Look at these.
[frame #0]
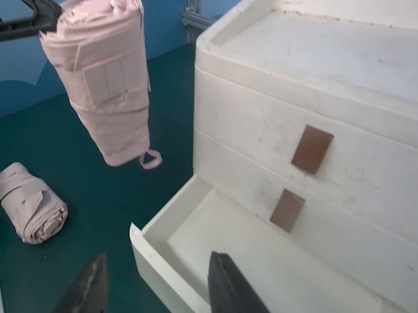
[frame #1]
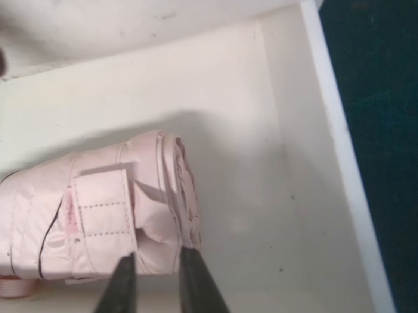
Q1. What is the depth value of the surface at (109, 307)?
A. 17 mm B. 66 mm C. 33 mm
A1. B. 66 mm

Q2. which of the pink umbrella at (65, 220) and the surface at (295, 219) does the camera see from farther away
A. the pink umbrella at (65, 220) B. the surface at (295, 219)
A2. B. the surface at (295, 219)

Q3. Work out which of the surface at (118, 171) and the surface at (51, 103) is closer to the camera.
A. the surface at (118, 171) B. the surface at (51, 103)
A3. A. the surface at (118, 171)

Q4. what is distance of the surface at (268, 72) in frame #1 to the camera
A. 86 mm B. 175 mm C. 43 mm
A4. B. 175 mm

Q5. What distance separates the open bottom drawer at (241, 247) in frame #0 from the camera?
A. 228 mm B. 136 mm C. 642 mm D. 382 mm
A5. D. 382 mm

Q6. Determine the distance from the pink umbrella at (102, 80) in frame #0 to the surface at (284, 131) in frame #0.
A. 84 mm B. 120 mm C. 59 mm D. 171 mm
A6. D. 171 mm

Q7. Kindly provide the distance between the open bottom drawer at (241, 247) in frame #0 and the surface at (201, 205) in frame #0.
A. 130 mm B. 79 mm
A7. B. 79 mm

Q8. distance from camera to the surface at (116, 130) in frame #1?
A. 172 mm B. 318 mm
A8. A. 172 mm

